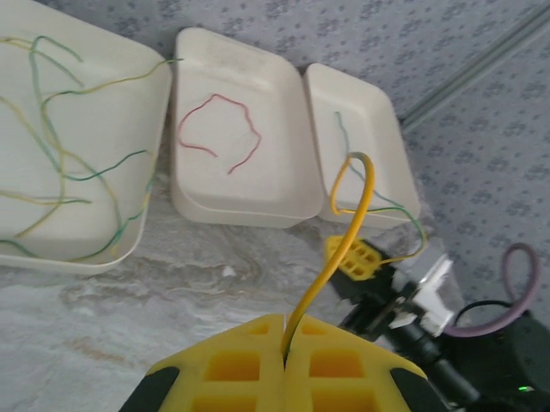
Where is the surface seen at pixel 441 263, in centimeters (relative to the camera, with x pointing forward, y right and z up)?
(28.2, 13.6, -4.8)

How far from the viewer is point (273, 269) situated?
0.576 meters

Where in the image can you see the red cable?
[216,95]

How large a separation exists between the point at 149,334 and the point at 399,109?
2.883ft

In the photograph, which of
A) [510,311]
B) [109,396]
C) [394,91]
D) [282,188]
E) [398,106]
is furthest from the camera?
[398,106]

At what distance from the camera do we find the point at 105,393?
396mm

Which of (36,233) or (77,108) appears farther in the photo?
(77,108)

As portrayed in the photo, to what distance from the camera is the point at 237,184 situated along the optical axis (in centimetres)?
60.5

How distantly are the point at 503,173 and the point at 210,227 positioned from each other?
69.9 cm

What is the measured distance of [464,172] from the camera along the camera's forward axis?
87.5 centimetres

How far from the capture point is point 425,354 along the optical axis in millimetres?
314

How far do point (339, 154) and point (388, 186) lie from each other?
14.0cm

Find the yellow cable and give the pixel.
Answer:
(347,244)

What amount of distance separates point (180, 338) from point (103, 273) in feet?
0.444

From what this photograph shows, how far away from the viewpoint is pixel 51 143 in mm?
474

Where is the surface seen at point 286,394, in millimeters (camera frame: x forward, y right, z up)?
(59, 1, -33)

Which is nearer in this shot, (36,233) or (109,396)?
(109,396)

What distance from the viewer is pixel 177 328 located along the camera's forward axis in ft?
1.522

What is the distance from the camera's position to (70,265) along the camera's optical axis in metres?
0.378
